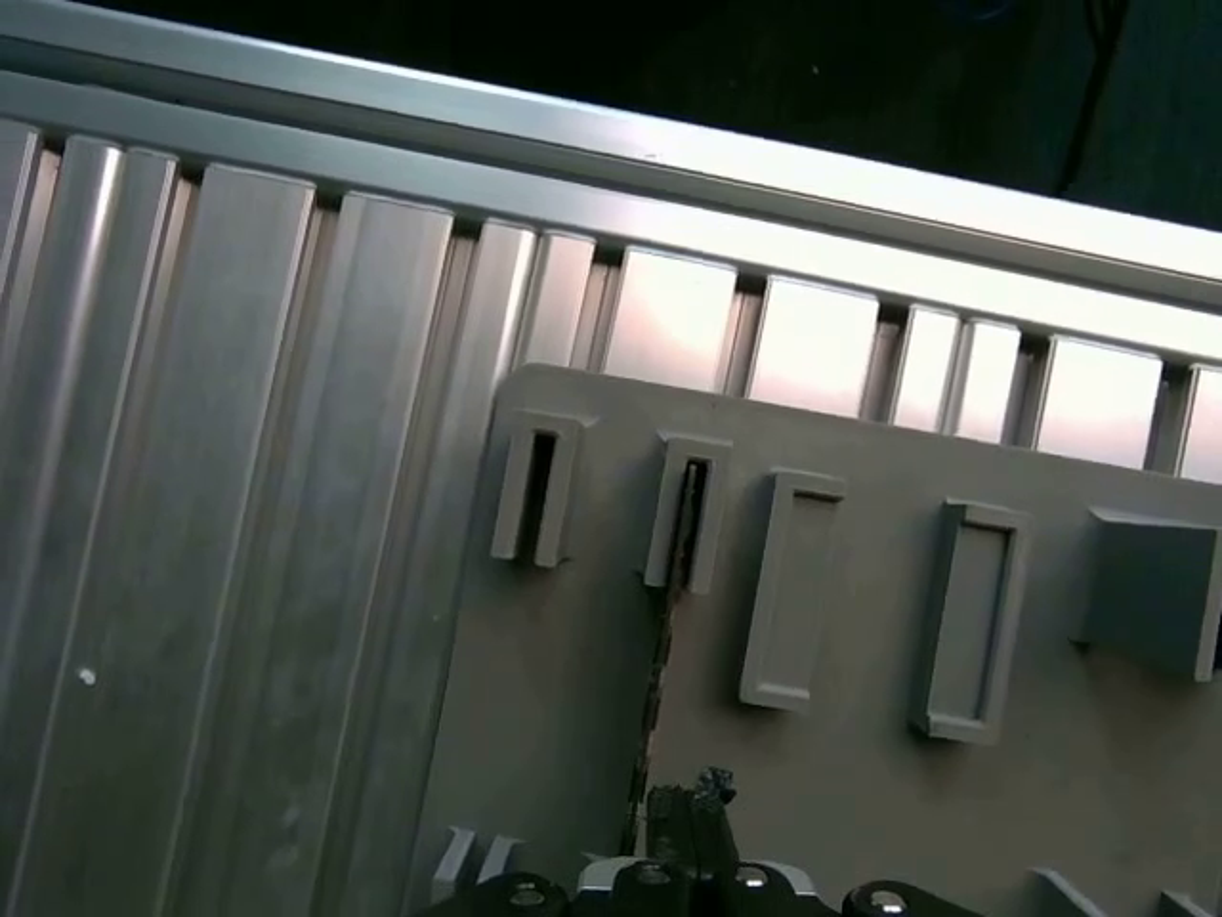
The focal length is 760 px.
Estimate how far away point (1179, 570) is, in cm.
16.6
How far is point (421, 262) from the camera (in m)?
0.20
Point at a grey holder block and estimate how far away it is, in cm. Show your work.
Location: (978, 581)
Edge pixels: (953, 741), (990, 507)
Size in pixels = √((990 − 953)² + (741 − 507)²) = 237 px
Actual size ≈ 5.9 cm
Distance from the camera = focal length × actual size ÷ size in pixels = 760 × 5.9 ÷ 237 = 18.9 cm
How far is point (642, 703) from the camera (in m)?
0.20
